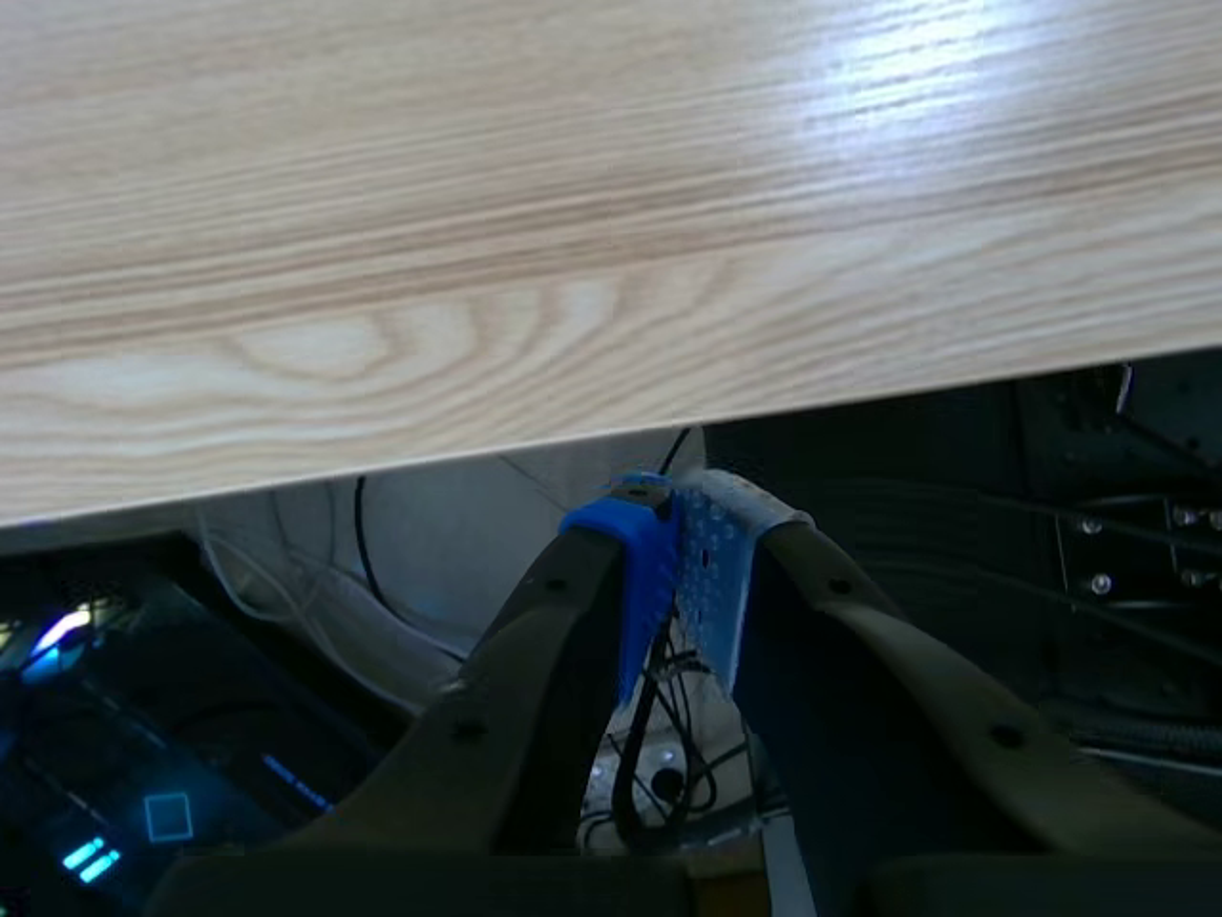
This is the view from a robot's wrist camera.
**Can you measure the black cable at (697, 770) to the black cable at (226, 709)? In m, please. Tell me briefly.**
0.544 m or so.

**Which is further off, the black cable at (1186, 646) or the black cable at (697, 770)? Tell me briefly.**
That would be the black cable at (697, 770).

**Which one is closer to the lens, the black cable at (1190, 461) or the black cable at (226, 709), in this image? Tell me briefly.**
That's the black cable at (1190, 461).

